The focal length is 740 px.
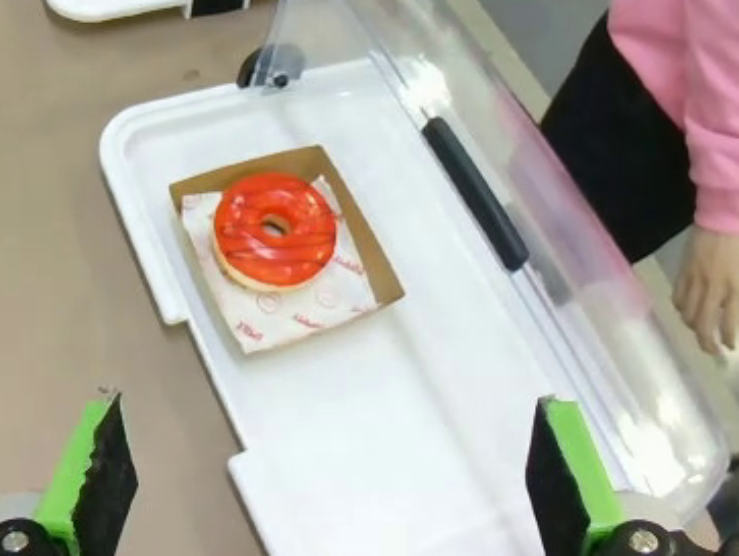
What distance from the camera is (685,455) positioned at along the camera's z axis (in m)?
0.385

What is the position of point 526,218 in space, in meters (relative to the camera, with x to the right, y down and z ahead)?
(0.087, -0.032, 0.399)

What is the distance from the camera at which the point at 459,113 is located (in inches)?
16.56

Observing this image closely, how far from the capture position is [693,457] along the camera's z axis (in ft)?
1.269

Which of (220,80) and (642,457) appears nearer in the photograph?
(642,457)

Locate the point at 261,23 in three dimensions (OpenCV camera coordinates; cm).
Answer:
(-9.9, -23.7, 65.4)

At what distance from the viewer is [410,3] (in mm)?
463

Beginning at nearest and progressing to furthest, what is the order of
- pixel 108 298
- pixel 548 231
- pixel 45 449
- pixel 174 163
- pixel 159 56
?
pixel 548 231
pixel 45 449
pixel 108 298
pixel 174 163
pixel 159 56

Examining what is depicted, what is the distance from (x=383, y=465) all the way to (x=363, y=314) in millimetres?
107

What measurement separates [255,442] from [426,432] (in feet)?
0.408

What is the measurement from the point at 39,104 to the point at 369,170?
0.915 ft

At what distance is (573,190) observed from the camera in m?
0.430

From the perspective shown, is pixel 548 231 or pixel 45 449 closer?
pixel 548 231

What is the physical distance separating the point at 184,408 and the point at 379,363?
14.3 centimetres

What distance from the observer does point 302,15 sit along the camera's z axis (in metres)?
0.508

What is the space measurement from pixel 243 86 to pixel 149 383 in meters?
0.250

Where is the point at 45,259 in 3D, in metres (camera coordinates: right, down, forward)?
(-0.231, -0.010, 0.494)

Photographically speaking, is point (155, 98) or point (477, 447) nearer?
point (477, 447)

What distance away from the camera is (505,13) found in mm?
2185

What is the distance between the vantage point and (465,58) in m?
0.455

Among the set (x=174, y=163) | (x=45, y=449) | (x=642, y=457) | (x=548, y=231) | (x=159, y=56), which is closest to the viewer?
(x=642, y=457)

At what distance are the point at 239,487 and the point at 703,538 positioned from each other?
1.281 feet

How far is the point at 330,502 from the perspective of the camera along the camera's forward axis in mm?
474
